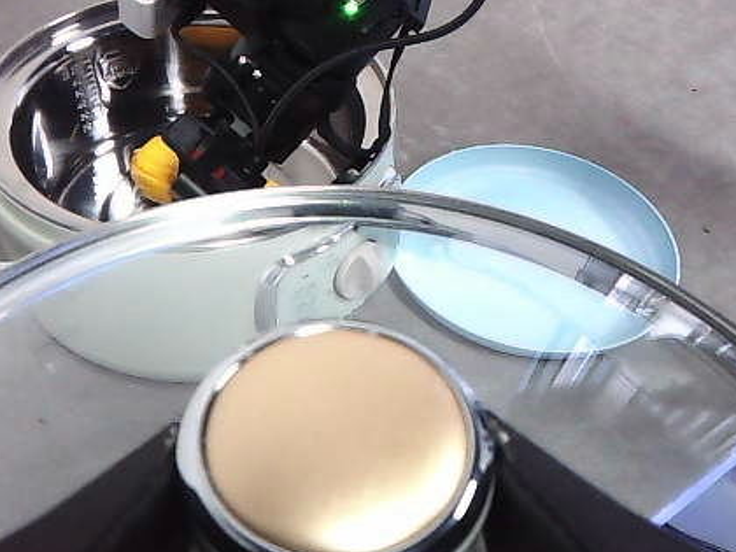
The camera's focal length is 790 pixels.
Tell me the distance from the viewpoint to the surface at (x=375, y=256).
Roughly 39.9 centimeters from the viewpoint.
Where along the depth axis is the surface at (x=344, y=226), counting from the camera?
22.5 centimeters, roughly.
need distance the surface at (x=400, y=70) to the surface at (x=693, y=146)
Just about 25.6 centimeters.
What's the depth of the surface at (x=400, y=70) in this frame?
Maybe 72.0 centimeters.
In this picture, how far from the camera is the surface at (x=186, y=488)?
Its depth is about 9.7 centimeters.
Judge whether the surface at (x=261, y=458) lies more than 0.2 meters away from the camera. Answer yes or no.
No
